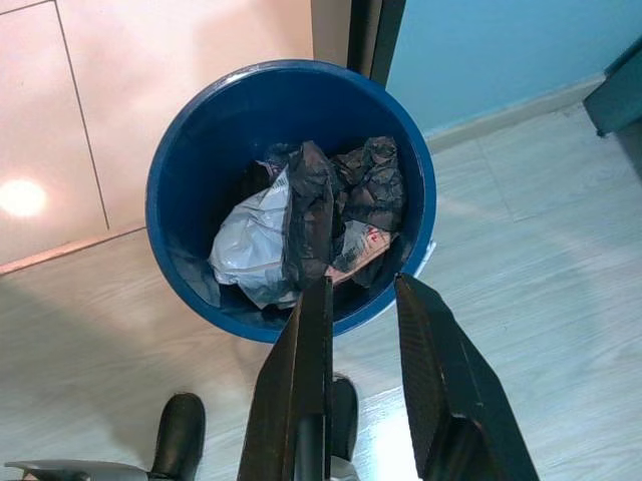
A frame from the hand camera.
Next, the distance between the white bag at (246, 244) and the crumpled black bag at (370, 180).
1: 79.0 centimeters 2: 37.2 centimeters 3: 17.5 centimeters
3: 17.5 centimeters
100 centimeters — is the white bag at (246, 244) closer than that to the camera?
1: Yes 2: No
1: Yes
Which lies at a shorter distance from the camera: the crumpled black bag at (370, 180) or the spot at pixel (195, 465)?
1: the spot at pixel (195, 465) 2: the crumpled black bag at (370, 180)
2: the crumpled black bag at (370, 180)
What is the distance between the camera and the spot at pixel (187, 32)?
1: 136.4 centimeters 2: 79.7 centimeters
2: 79.7 centimeters
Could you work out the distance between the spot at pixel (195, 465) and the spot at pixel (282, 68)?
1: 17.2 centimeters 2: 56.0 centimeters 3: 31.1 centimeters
2: 56.0 centimeters
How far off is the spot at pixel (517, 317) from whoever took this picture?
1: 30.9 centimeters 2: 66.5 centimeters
2: 66.5 centimeters
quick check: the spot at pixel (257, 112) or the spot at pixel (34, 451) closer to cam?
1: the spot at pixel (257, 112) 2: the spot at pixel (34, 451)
1: the spot at pixel (257, 112)
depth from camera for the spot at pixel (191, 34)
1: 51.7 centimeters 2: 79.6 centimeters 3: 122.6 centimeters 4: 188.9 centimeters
2: 79.6 centimeters
